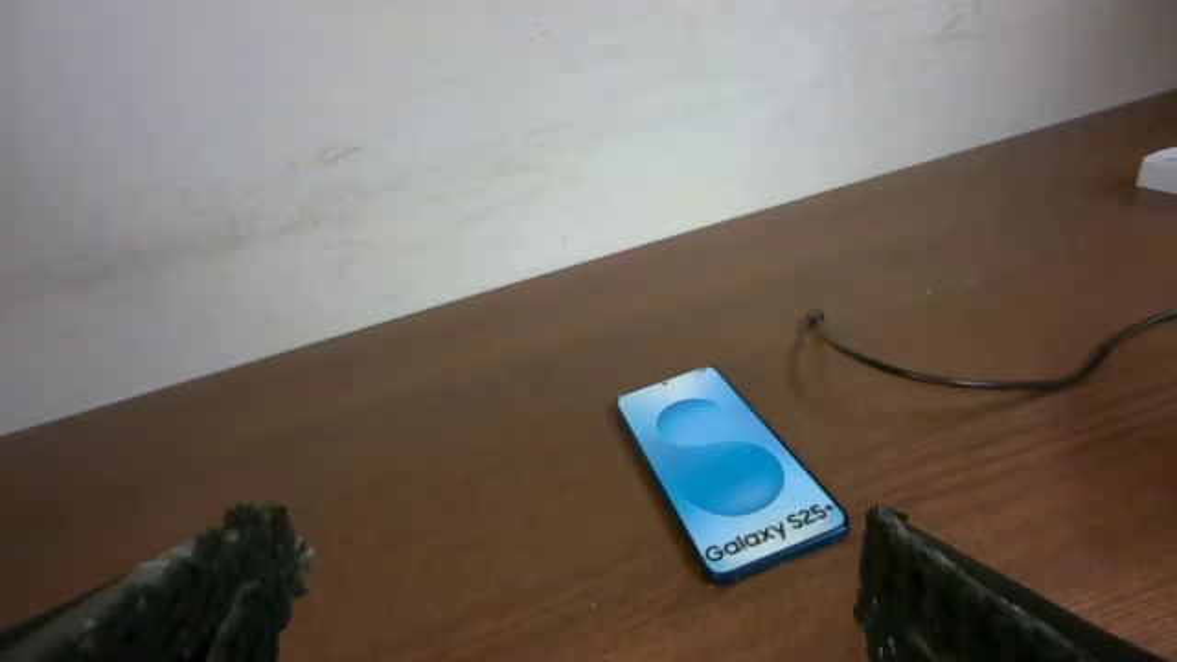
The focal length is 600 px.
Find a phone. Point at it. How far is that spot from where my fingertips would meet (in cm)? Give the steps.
Where the fingertips would meet: at (583, 543), depth ≈ 9.5 cm
Phone: at (758, 512), depth ≈ 30.1 cm
Ahead = object depth − fingertip depth = 30.1 − 9.5 = 20.6 cm
Right of the fingertips ≈ 8.6 cm
Down from the fingertips ≈ 5.7 cm
Distance = √(ahead² + right² + down²) = √(20.6² + 8.6² + 5.7²) = 23.0 cm
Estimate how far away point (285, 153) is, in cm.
52.0
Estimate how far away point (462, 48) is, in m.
0.52
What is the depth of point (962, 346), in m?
0.39
